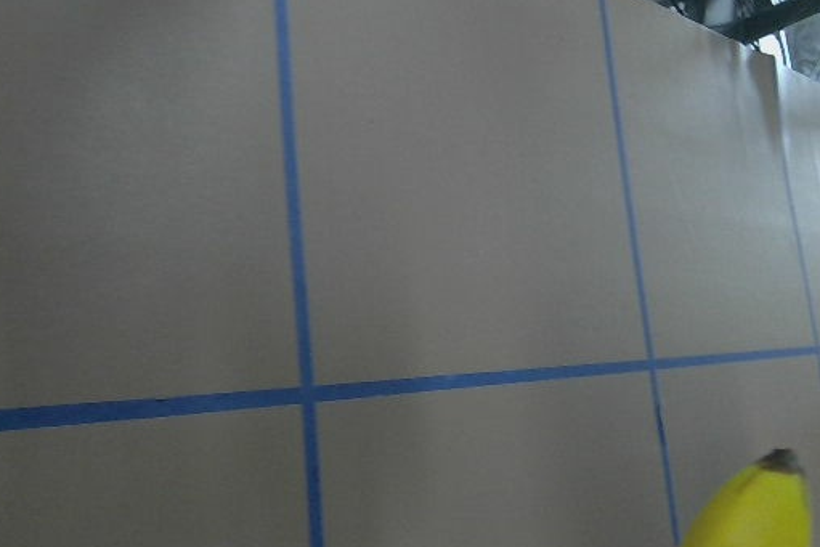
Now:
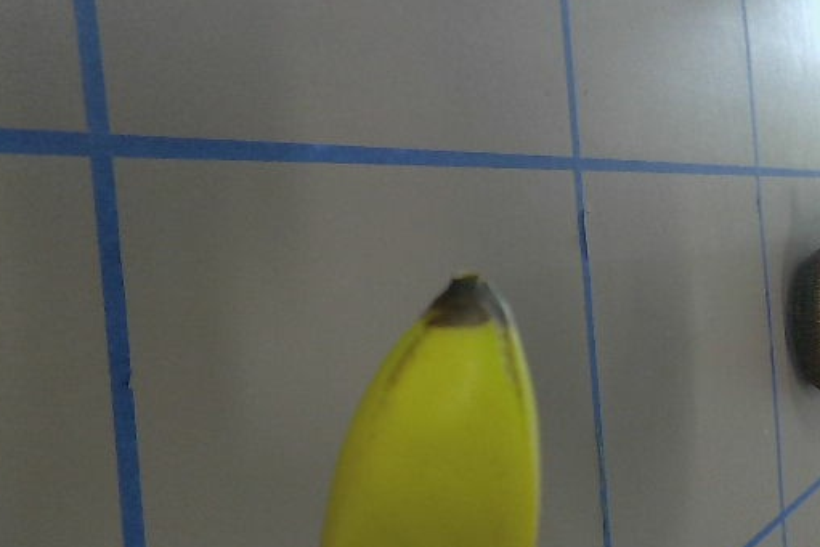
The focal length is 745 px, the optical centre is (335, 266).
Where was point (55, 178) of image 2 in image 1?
[280, 422]
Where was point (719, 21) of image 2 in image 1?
[770, 223]
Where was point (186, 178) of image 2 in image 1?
[361, 412]
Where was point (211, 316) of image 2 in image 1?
[378, 515]
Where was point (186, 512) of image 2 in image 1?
out of view
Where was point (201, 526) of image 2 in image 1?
out of view
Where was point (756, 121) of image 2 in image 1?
[813, 304]
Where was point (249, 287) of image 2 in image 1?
[404, 491]
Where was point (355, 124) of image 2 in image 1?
[475, 356]
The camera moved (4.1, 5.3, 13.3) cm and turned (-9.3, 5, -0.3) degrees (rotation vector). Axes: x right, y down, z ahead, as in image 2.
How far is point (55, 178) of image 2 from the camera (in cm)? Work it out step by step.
In image 1: (280, 422)
Lens distortion: small
With the camera's turn undone = (280, 422) rotated by (9.3, -5, 0.3) degrees = (215, 299)
Shift in x = 215 - 55 = 160 px
Pixels from centre = 215 - 335 = -120 px
Depth = (focal length * move right - pixels from centre * move ahead) / shift = (745 * 4.1 - (-120) * 13.3) / 160 = (3054.5 - (-1596)) / 160 = 4650.5 / 160 = 29.1 cm
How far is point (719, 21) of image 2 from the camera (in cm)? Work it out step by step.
In image 1: (770, 223)
Lens distortion: small
With the camera's turn undone = (770, 223) rotated by (9.3, -5, 0.3) degrees = (696, 106)
Shift in y = 106 - 21 = 85 px
Pixels from centre = 106 - 266 = -160 px
Depth = (focal length * move down - pixels from centre * move ahead) / shift = (745 * 5.3 - (-160) * 13.3) / 85 = (3948.5 - (-2128)) / 85 = 6076.5 / 85 = 71.5 cm
